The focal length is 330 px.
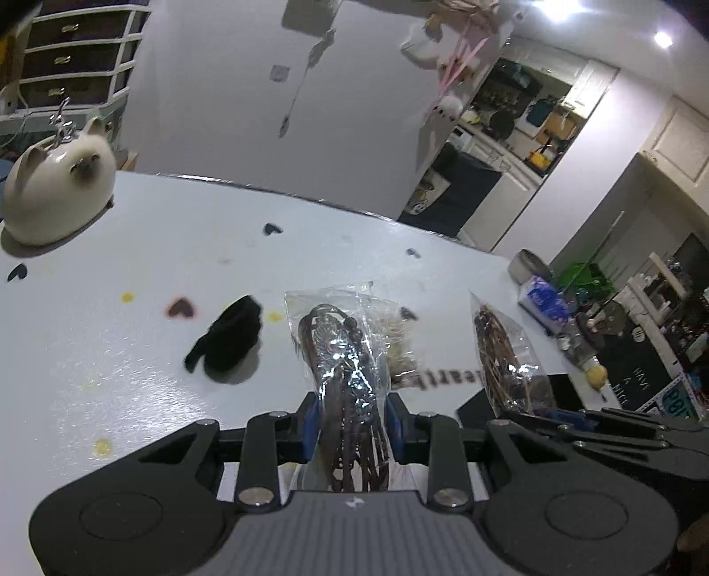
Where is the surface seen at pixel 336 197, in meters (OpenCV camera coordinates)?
(-0.067, -0.481, 1.194)

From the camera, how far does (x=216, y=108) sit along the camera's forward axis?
2.674 feet

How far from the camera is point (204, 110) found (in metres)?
0.807

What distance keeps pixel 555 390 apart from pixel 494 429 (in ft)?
1.421

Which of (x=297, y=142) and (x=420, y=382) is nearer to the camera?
(x=420, y=382)

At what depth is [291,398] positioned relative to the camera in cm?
29.5

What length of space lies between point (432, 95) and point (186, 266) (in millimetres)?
1049

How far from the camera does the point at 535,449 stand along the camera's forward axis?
79mm

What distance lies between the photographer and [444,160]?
123.1 centimetres

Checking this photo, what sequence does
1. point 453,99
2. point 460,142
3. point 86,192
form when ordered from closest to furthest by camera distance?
point 86,192 → point 453,99 → point 460,142

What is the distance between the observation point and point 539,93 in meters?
2.095

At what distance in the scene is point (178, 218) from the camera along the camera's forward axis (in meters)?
0.382

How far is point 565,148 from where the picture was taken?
1.662 meters

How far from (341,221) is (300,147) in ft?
2.121

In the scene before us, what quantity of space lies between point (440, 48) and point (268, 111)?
2.012ft

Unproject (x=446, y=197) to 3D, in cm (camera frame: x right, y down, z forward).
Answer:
(41.2, -56.4, 135.9)

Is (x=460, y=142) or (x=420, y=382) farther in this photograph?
(x=460, y=142)

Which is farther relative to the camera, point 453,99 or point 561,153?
point 561,153

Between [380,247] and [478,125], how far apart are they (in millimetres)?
2640

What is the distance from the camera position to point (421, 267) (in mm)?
556

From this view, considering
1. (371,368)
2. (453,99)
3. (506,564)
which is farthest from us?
(453,99)

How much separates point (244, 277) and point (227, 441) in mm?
305

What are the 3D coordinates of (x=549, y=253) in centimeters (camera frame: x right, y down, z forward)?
(118.8, -42.7, 172.6)
